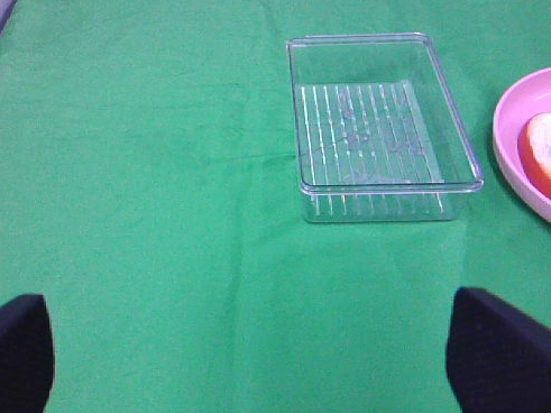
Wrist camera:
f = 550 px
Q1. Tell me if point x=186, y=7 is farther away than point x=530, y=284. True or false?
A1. True.

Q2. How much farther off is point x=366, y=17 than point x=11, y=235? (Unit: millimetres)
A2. Roughly 195 millimeters.

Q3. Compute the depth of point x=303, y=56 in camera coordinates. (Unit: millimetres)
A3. Roughly 531 millimeters.

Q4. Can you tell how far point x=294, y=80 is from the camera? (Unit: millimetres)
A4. Roughly 495 millimeters.

